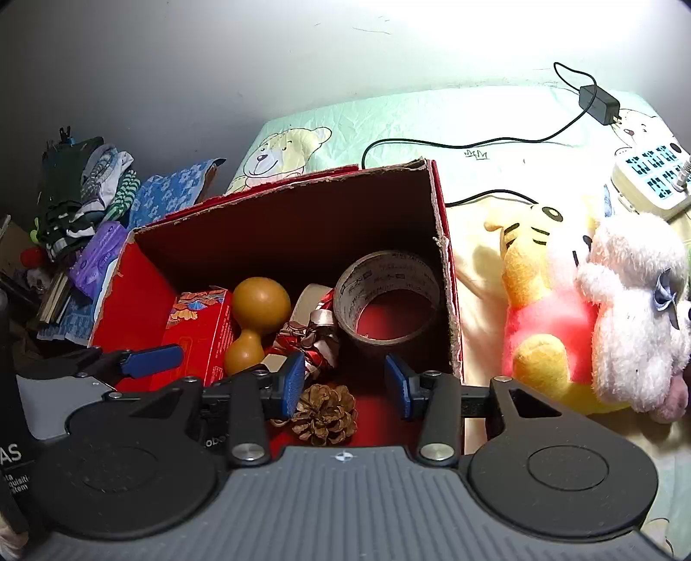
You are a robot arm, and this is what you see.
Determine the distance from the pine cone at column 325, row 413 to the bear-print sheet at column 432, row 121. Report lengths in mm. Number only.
422
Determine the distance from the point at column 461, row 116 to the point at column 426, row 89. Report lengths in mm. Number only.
121
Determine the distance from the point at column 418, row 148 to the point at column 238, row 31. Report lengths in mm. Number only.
386
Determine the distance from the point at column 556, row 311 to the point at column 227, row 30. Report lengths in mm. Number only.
624
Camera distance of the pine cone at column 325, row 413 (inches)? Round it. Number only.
9
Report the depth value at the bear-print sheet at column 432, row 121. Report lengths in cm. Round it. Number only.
43
